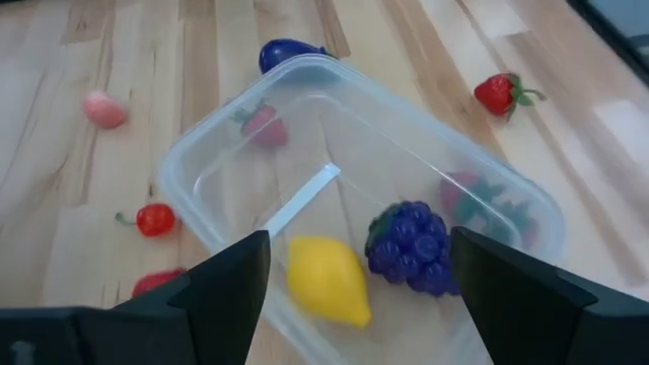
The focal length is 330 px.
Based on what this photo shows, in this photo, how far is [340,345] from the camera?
0.199 metres

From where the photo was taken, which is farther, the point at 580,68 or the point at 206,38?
the point at 206,38

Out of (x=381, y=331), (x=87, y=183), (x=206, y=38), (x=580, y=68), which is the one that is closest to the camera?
(x=381, y=331)

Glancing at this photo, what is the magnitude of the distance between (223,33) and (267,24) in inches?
1.88

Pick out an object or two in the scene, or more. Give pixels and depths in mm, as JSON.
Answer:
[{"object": "tupperware", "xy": [477, 193], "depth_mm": 172}, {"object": "yellow lemon", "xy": [325, 279], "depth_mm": 181}]

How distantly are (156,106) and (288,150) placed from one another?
5.52 inches

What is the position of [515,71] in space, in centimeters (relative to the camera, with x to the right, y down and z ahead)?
(17.1, -10.4, 29.6)

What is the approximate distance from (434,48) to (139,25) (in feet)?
1.068

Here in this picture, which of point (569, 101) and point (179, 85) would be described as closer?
point (569, 101)

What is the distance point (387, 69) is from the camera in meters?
0.308

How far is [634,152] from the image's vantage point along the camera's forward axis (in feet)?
0.812

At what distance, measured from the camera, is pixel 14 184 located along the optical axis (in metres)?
0.275

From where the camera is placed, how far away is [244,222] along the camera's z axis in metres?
0.243

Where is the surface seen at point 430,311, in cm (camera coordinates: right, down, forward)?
(6.4, 7.8, 20.5)

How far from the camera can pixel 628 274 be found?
8.14 inches

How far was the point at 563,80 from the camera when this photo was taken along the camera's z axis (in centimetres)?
28.7

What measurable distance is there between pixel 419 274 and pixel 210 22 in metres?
0.345

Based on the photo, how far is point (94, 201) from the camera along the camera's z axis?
261 millimetres
